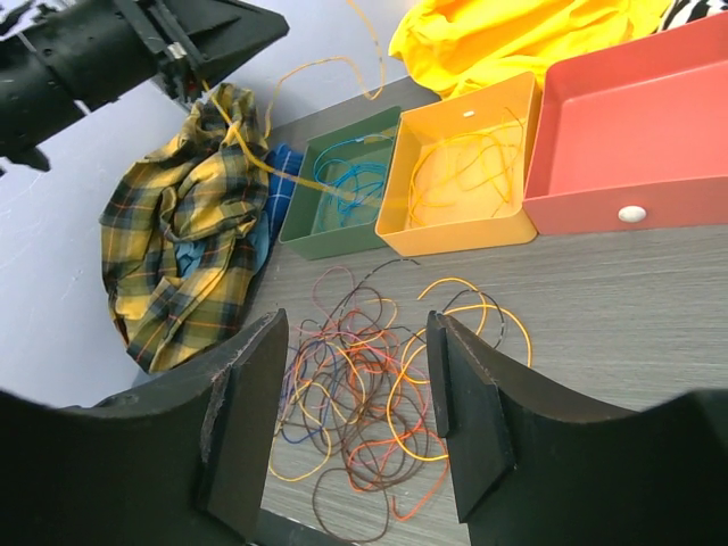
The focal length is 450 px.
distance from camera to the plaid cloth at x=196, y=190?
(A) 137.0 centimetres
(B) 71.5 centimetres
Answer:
B
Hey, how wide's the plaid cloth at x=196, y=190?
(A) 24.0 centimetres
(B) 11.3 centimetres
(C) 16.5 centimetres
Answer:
A
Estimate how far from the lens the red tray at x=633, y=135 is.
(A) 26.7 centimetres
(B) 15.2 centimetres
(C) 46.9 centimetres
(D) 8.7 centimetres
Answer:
C
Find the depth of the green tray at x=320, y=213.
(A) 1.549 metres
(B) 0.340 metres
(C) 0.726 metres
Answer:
C
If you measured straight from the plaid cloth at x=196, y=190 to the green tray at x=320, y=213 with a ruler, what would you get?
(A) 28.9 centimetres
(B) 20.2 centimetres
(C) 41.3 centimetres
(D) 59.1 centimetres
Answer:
B
